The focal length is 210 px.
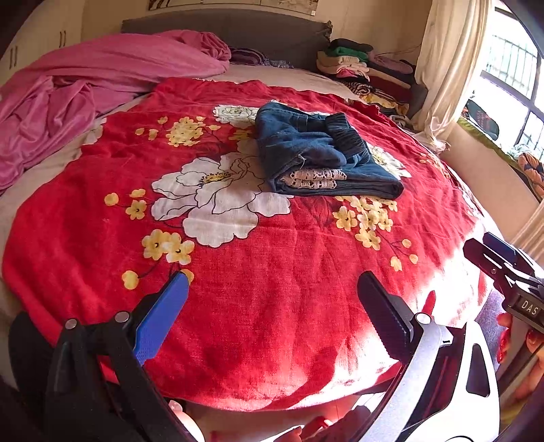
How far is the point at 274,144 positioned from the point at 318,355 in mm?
198

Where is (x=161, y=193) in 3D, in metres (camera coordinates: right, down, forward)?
(-0.112, -0.024, 0.191)

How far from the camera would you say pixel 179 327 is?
0.404ft

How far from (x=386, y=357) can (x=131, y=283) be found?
22.7cm

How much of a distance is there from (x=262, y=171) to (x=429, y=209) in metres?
0.26

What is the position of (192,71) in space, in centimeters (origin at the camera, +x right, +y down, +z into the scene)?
(-31.4, -58.3, 64.7)

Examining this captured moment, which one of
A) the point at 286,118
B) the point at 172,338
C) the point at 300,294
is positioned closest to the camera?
the point at 172,338

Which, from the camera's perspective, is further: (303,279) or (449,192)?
(449,192)

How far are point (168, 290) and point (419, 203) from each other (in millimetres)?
333

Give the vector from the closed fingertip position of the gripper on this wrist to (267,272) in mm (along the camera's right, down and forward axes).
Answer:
(-3, 9, 30)

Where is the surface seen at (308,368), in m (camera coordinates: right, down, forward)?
(0.027, 0.111, 0.123)

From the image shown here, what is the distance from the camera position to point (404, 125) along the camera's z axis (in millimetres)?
1392

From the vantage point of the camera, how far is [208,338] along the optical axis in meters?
0.12

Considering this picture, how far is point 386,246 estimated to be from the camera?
0.644 feet

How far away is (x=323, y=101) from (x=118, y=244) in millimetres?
673

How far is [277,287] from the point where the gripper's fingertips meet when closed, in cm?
3.1

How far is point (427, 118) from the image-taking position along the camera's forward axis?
3.935ft

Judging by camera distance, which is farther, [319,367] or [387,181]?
[387,181]

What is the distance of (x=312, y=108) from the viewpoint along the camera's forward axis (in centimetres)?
49.0

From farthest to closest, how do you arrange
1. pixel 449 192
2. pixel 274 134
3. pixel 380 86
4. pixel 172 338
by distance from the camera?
pixel 380 86, pixel 449 192, pixel 274 134, pixel 172 338

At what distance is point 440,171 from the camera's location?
368mm

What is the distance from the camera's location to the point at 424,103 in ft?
4.10

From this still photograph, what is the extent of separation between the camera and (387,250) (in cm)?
19.3

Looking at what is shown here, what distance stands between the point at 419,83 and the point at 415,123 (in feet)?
1.67

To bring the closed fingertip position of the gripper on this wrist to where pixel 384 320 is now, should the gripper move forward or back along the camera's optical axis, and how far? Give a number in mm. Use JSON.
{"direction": "back", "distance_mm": 56}

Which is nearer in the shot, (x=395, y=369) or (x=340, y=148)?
(x=395, y=369)

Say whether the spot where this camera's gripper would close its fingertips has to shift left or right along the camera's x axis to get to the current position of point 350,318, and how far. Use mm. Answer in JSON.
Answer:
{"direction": "right", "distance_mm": 64}
